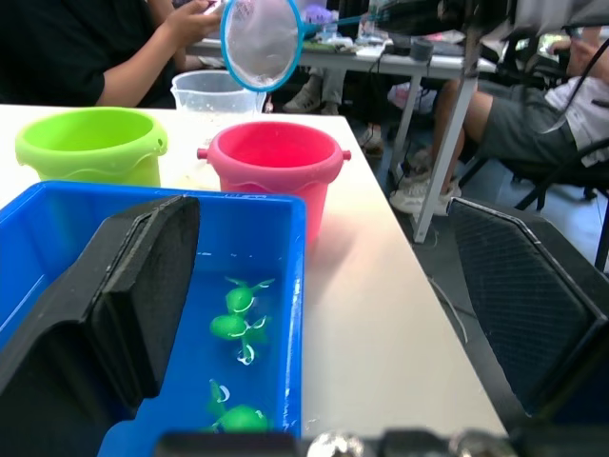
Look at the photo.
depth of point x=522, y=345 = 6.9 centimeters.
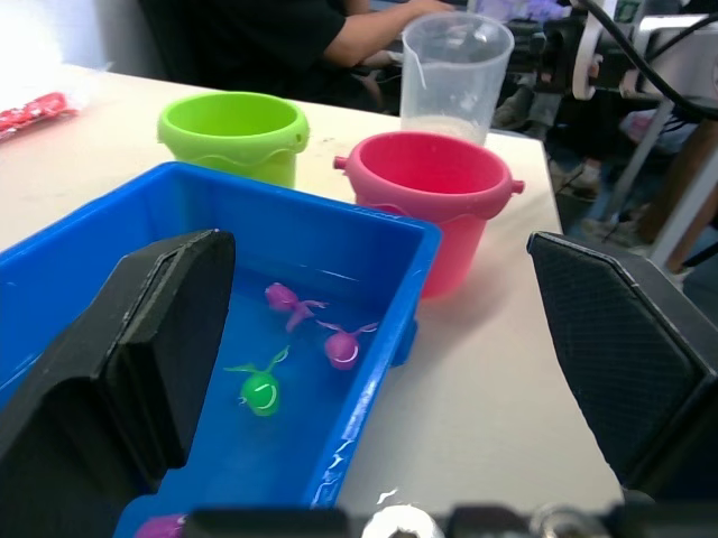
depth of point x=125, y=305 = 6.1 centimeters.
